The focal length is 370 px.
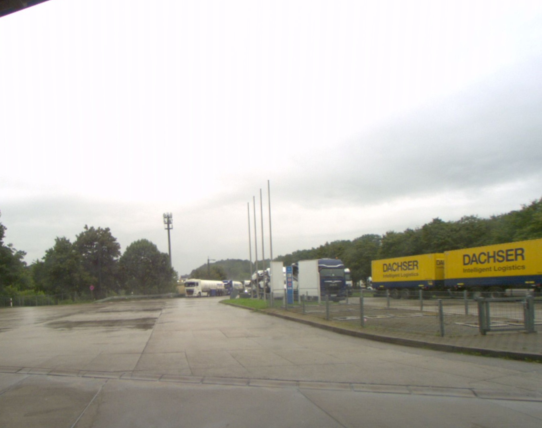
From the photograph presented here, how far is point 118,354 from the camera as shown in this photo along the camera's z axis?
8.10 meters

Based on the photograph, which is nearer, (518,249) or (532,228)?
(518,249)

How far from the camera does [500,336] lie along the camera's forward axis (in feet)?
32.4

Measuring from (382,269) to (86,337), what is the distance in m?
33.3

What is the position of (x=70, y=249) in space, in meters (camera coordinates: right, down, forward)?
(-31.92, 4.93, 53.20)

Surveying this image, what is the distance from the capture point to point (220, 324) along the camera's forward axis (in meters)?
15.7

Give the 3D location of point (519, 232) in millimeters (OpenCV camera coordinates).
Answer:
(25451, 2647, 46969)

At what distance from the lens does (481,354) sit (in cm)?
830

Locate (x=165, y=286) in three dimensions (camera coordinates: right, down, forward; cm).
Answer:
(-2049, 1357, 6796)

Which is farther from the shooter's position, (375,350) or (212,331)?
(212,331)

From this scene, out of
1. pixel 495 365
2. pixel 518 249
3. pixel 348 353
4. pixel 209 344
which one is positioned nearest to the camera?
pixel 495 365

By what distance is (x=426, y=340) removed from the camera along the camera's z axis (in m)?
10.0

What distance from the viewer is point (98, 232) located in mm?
57438

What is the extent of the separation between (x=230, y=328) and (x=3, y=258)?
37579 millimetres

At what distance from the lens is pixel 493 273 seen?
29.6 metres

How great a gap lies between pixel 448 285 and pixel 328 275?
9338 mm

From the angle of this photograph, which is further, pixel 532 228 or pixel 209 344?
pixel 532 228

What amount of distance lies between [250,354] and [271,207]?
22.2m

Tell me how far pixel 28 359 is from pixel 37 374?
6.70 ft

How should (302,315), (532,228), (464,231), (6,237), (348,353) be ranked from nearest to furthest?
(348,353) < (302,315) < (6,237) < (532,228) < (464,231)

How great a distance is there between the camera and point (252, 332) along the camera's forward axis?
12645mm

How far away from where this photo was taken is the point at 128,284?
56808mm

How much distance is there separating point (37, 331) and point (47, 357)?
6.90 metres
